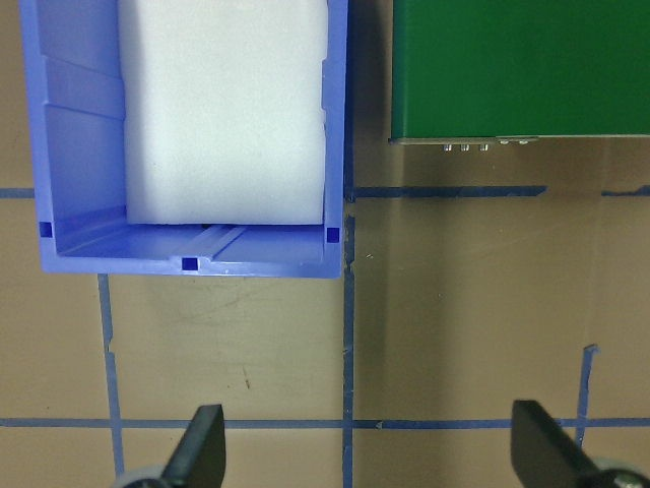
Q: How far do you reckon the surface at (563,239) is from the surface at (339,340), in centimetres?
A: around 23.6 cm
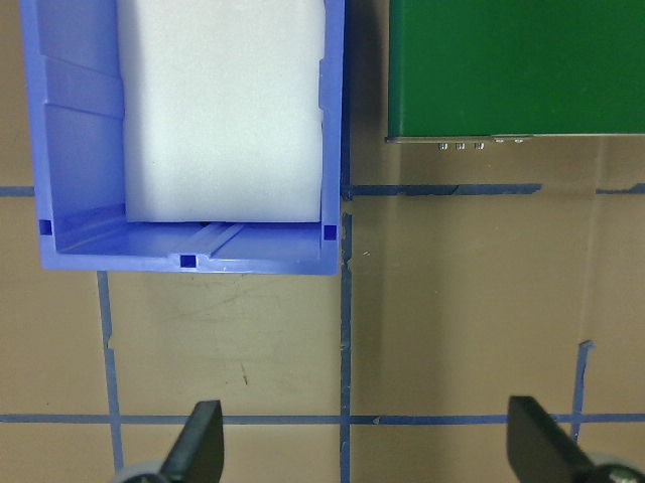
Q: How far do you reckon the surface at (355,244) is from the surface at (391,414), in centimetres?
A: around 18.6 cm
